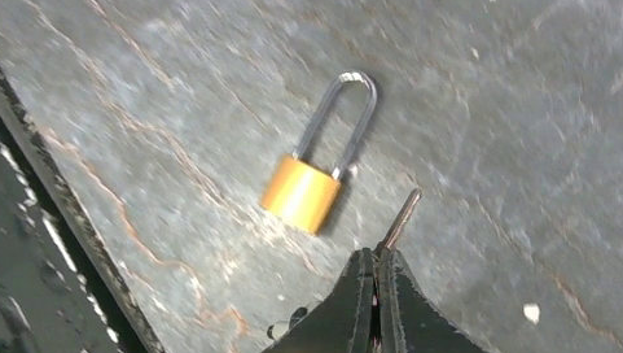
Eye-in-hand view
what depth is the point at (167, 278) at
No need to be exact. Answer: Roughly 28 centimetres.
From the camera's point of view, which is nearer: the point at (3, 260) or the point at (543, 47)? Answer: The point at (543, 47).
What's the camera depth reading for the point at (112, 229)? No need to be exact. Answer: Roughly 29 centimetres.
the camera and the point at (498, 73) more than 43 centimetres apart? Reply YES or NO. Answer: NO.
What distance is the point at (543, 314) from the camera at? No need to be exact. Answer: Roughly 22 centimetres.
Checking: how far is the point at (415, 44) from my camera right now? No need to be exact. Answer: Roughly 25 centimetres.
Can you estimate how far the point at (543, 314) is from the point at (3, 260)? No need to be exact. Answer: Roughly 27 centimetres.
